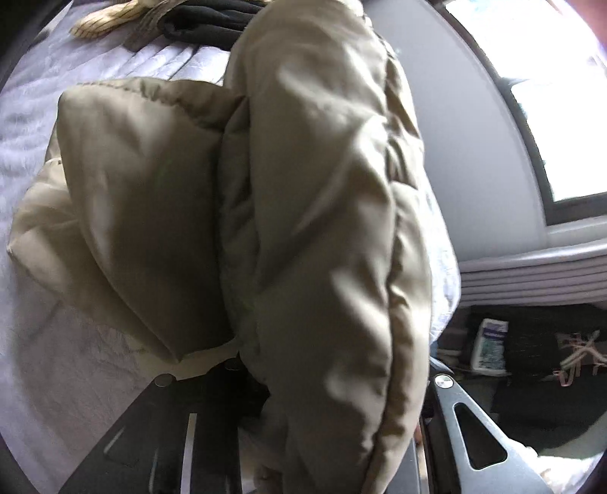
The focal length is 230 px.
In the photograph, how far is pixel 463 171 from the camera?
80.2cm

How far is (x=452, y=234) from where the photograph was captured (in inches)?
37.45

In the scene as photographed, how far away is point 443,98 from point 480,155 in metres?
0.290

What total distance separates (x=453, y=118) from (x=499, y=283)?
2.394ft

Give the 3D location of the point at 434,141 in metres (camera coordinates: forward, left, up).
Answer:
(0.838, -0.565, 0.521)

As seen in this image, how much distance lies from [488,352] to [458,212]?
627mm

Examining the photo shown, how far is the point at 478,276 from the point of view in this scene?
830 millimetres

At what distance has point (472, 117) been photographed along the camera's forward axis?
2.181 feet

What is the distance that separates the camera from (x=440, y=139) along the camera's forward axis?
0.814 m

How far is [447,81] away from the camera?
64.5 centimetres

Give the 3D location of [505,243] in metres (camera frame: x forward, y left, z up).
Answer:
(0.758, -0.875, 0.072)

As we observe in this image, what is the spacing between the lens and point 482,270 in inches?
32.23

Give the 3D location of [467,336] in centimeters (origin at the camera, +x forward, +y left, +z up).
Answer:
(77.6, -67.1, -32.3)

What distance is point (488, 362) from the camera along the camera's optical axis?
2.166ft

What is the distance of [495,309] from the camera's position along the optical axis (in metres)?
0.723
